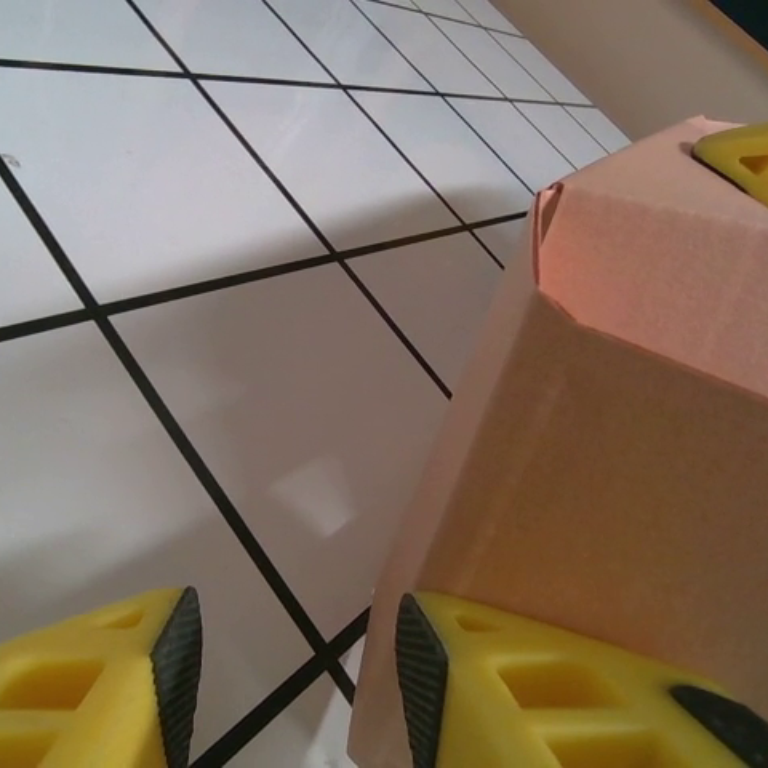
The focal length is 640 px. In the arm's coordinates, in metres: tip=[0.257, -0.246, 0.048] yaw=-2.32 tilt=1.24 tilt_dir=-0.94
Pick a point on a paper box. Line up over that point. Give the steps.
Paper box: at (613, 488)
Spot straight below the gripper: (196, 691)
Error right in the image ≈ 0.015 m
Error up in the image ≈ 0.002 m
Image right, in the arm's axes = (cos(yaw), sin(yaw)) = (cos(-2.32), sin(-2.32)) = (-0.681, -0.732)
Image up, in the arm's axes = (-sin(yaw), cos(yaw)) = (0.732, -0.681)
Move = error right × image right + error up × image up = 0.015 × (-0.681, -0.732) + 0.002 × (0.732, -0.681) = (-0.009, -0.012) m
Goal = tip + move = (0.257, -0.246) + (-0.009, -0.012) = (0.248, -0.258) m
Distance to move = √((-0.009)² + (-0.012)²) = 0.015 m
Lined up to begin with (within 0.02 m)? 0.015 < 0.02, so yes
